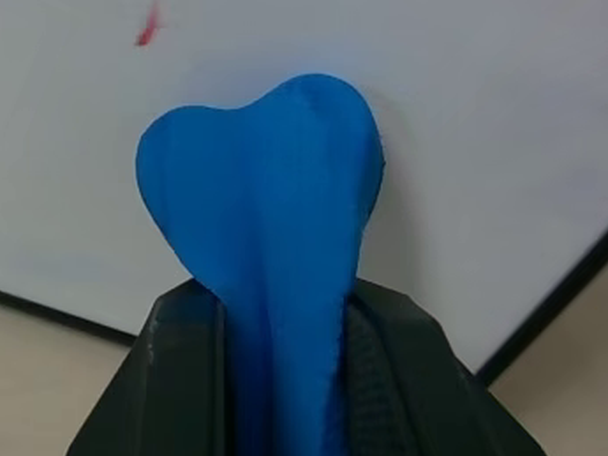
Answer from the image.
Between pixel (16, 273) and the eraser @ (272, 316), the nearer to the camera turns out to be the eraser @ (272, 316).
The distance of the eraser @ (272, 316) from pixel (189, 171) is about 2.3 centimetres.
From the viewpoint of this photo, pixel (9, 60) is 11.0 centimetres away.
By my estimate, pixel (522, 178) is 11.6 centimetres from the camera.
From where the picture was taken, pixel (481, 330) is about 14.0 centimetres away.
Of pixel (386, 412) and pixel (603, 83), the camera is closer to pixel (386, 412).
